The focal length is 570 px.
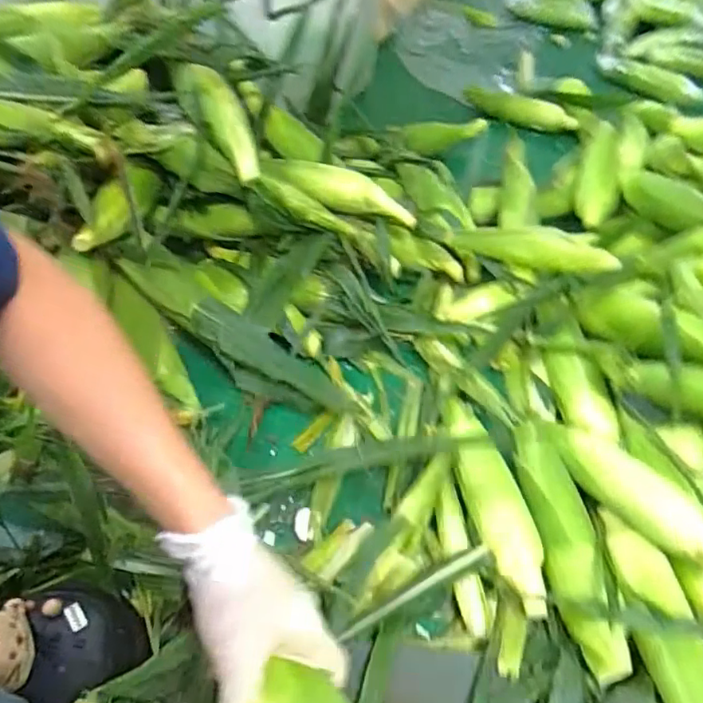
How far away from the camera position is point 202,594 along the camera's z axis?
1.102ft

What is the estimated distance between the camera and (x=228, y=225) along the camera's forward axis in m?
0.72

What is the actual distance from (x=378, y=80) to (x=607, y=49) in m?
0.63

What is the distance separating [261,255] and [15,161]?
0.30m

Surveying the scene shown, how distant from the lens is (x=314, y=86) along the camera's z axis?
0.92 m

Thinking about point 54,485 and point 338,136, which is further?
point 338,136

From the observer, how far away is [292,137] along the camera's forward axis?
80.6cm

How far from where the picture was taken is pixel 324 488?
581mm

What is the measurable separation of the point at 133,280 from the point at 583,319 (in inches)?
20.91

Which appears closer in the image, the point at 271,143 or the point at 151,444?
the point at 151,444

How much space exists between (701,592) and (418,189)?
580mm

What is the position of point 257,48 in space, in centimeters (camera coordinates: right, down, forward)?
(-12.3, -39.5, 73.9)

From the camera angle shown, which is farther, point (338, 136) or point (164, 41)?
point (338, 136)

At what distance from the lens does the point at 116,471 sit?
1.144 ft

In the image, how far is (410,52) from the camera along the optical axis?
1.25m

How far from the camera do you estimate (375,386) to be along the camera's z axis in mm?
691

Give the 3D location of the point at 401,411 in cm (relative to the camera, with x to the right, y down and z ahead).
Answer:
(5.8, 7.0, 66.4)

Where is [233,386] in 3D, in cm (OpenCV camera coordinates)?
(-13.8, 4.1, 66.0)

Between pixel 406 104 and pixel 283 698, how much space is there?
1.11 meters

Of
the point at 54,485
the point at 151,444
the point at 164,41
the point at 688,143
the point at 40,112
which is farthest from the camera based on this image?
the point at 688,143

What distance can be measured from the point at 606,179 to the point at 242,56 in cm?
62.0

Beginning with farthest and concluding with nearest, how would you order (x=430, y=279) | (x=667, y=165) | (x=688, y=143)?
(x=688, y=143) > (x=667, y=165) > (x=430, y=279)

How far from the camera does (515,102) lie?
1.04 m
